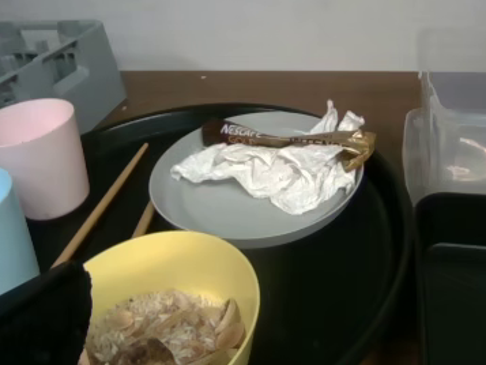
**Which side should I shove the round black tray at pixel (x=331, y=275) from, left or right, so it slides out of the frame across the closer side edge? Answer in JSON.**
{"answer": "left"}

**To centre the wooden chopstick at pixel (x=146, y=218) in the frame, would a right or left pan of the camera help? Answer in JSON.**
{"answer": "left"}

